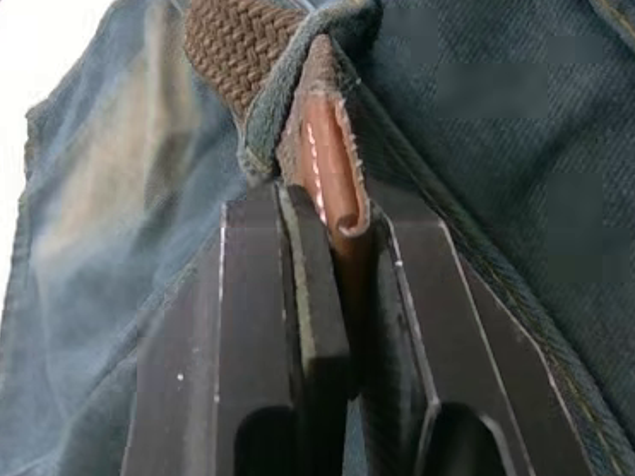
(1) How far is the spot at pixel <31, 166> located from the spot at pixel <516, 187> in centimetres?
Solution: 41.1
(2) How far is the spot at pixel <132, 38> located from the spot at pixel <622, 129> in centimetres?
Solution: 32.6
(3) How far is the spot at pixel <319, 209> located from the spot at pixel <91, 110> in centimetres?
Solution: 35.2
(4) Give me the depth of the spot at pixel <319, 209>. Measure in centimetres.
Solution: 7.9
